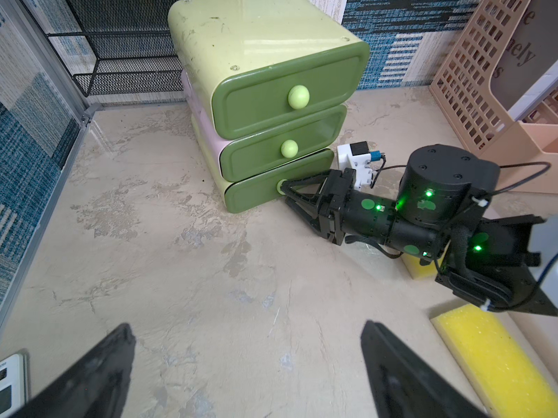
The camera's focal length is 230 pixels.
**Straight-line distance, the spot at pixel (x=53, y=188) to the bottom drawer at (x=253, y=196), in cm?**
~43.1 centimetres

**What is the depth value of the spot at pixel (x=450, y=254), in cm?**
~26.2 centimetres

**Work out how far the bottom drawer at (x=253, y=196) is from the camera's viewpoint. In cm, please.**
~37.9 centimetres

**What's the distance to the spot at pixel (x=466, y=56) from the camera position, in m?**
~0.539 metres

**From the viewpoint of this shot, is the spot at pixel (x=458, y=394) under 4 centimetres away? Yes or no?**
no

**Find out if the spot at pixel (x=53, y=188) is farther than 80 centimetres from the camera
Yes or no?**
no

